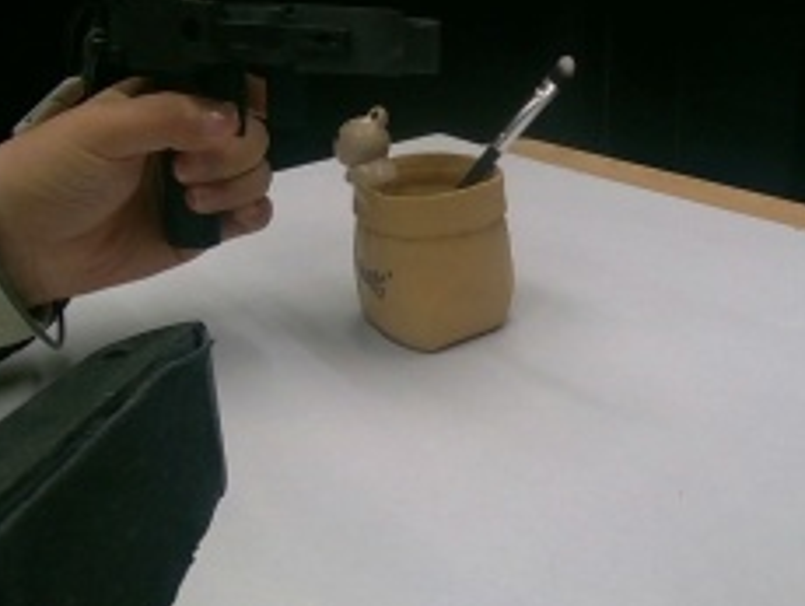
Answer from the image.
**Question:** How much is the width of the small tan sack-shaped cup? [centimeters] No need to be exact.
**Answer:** approximately 7 centimeters

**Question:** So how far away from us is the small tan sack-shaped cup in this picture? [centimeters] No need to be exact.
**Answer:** approximately 34 centimeters

